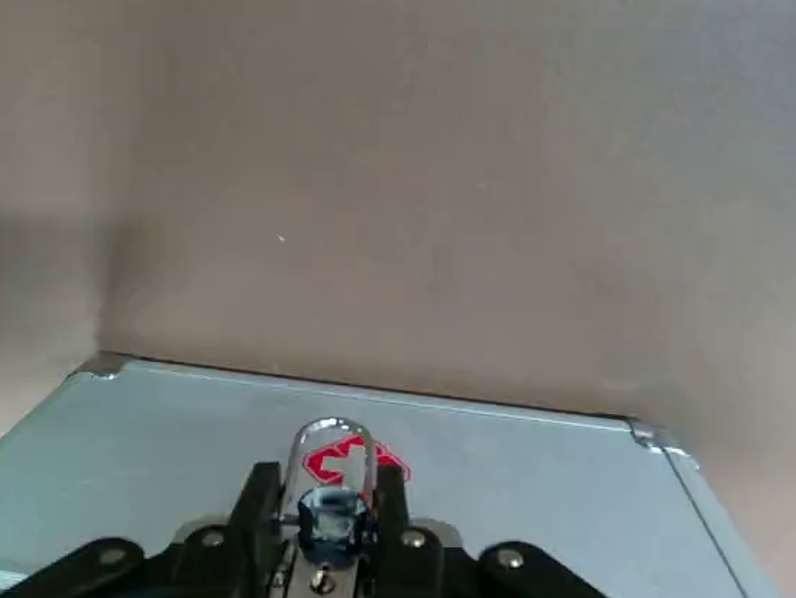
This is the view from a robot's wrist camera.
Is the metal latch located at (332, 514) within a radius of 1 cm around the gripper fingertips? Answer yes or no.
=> No
